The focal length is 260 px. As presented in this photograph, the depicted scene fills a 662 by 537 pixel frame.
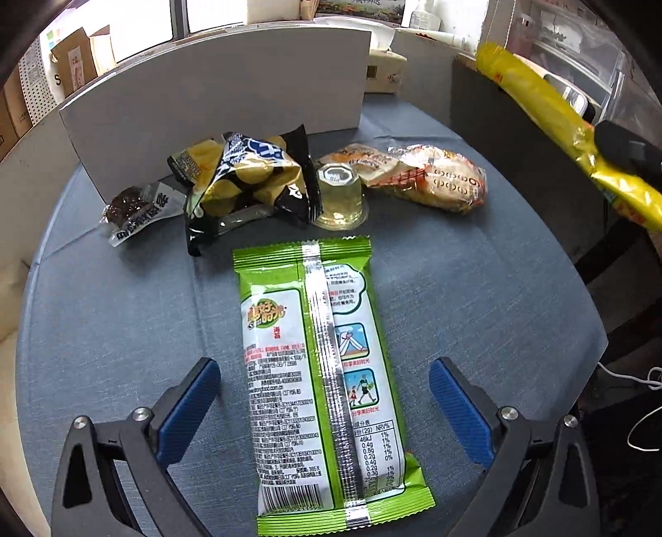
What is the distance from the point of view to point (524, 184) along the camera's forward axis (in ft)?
2.832

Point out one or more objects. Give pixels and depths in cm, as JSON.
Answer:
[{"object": "jelly cup", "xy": [338, 196], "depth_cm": 15.2}, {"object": "black chip bag", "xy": [248, 181], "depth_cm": 13.5}, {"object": "green snack packet", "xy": [319, 380], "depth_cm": 10.3}, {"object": "orange-printed bag", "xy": [430, 177], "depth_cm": 17.4}]

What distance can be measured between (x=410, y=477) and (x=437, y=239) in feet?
0.495

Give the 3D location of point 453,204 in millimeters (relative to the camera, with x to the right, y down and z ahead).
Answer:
(97, -63, 171)

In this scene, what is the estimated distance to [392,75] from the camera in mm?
295

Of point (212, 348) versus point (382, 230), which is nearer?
point (212, 348)

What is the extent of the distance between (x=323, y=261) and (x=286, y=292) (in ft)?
0.095

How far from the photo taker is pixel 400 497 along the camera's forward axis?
8.1cm

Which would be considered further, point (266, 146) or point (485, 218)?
point (485, 218)

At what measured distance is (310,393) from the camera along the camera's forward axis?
3.95 inches

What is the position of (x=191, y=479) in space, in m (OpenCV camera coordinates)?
(-0.068, 0.097, 0.086)

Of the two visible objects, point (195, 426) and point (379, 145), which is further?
point (379, 145)

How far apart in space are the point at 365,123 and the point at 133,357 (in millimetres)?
315

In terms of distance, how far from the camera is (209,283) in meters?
0.140

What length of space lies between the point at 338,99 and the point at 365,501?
1.009 feet

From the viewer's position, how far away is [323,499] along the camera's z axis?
0.259ft

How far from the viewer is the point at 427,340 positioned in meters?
0.131

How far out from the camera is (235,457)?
3.76 inches
